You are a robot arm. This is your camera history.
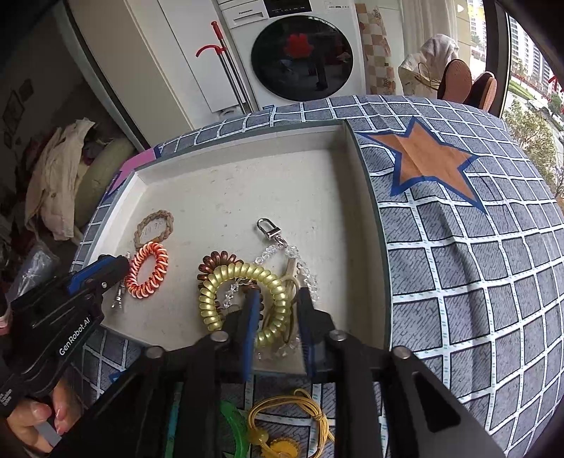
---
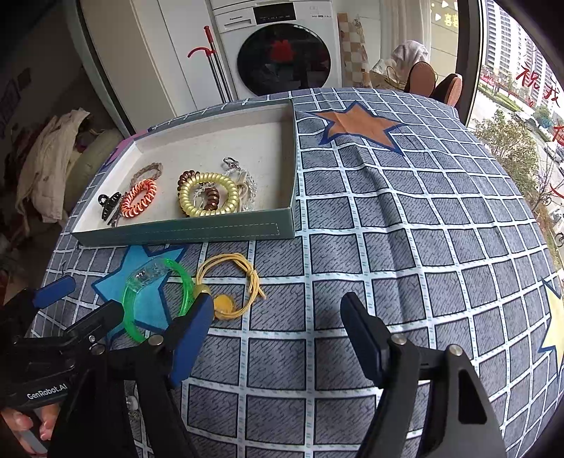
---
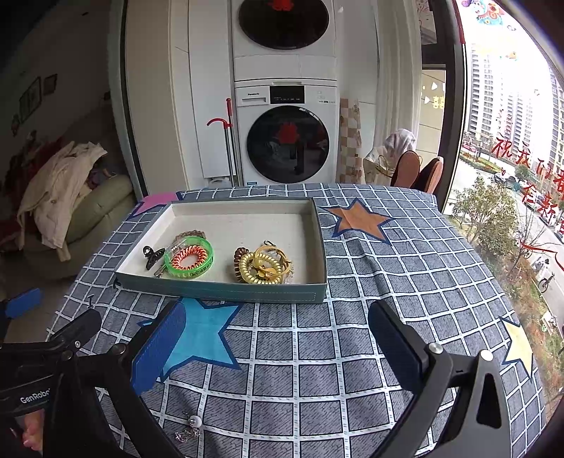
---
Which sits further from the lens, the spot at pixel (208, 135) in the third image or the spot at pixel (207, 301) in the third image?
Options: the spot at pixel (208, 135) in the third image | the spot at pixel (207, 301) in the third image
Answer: the spot at pixel (208, 135) in the third image
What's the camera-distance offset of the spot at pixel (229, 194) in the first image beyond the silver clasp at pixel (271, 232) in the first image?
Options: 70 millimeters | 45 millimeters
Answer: 45 millimeters
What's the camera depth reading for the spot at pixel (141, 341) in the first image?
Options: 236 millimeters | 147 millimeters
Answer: 147 millimeters
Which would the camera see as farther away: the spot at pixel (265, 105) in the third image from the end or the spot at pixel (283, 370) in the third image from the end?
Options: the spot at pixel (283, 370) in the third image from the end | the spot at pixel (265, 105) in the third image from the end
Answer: the spot at pixel (265, 105) in the third image from the end
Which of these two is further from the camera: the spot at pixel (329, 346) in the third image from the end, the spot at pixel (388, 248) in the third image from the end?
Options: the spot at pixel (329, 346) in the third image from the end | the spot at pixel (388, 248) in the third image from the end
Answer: the spot at pixel (388, 248) in the third image from the end
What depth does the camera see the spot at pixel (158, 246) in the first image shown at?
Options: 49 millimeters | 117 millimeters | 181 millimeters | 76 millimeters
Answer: 181 millimeters
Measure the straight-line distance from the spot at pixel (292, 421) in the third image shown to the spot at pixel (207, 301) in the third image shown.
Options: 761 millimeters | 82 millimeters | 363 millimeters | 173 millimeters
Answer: 173 millimeters
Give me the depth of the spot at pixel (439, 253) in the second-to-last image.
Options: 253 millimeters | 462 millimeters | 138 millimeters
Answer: 138 millimeters
